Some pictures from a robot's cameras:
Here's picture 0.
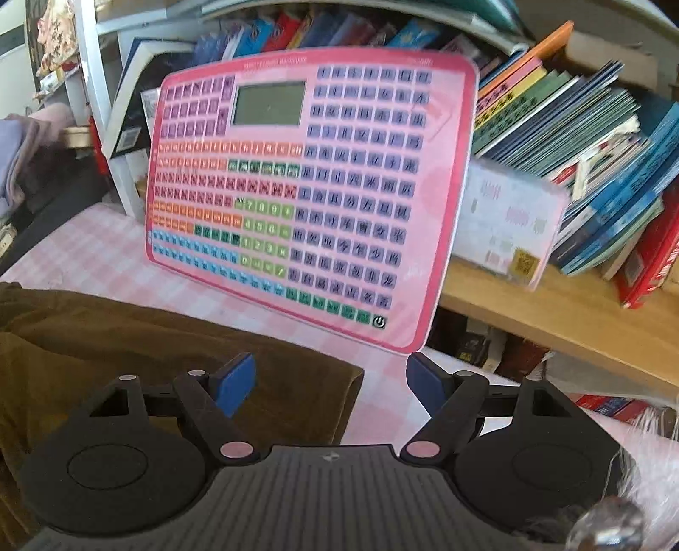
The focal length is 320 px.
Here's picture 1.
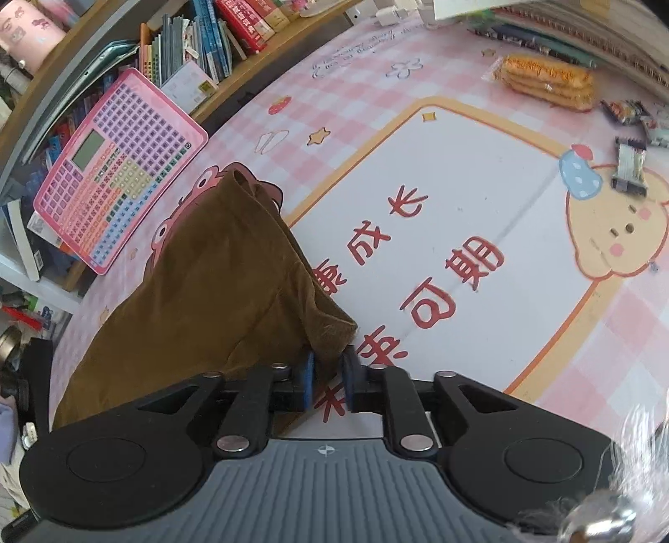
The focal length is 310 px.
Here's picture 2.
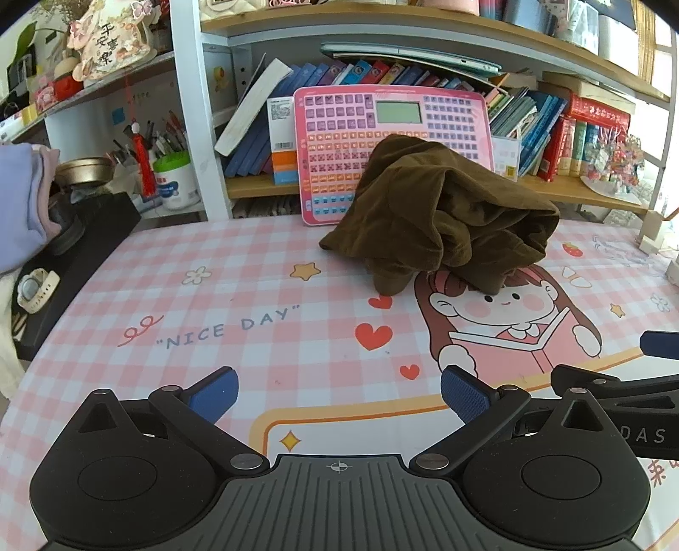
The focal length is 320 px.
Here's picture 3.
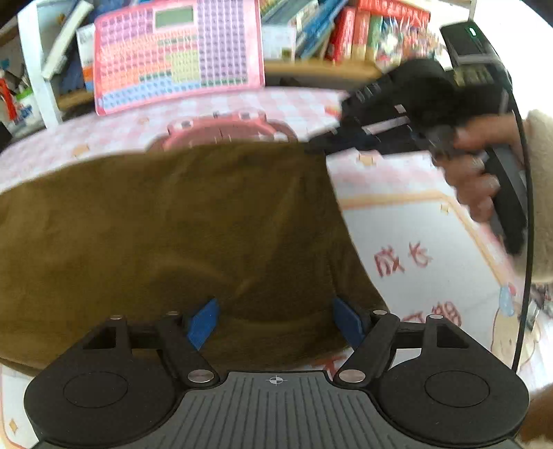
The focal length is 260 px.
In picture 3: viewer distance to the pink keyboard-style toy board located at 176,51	0.336 m
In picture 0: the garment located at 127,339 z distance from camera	0.217 m
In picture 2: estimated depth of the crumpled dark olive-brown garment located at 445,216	0.255 m
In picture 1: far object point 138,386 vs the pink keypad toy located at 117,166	the pink keypad toy located at 117,166
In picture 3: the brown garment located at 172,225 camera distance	0.194 m
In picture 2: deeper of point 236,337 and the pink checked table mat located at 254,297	the pink checked table mat located at 254,297
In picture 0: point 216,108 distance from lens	0.238 m
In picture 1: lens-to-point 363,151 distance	0.238 m
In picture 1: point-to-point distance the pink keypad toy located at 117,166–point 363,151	0.418 m
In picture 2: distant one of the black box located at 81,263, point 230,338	the black box located at 81,263
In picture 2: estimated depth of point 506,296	0.318 m
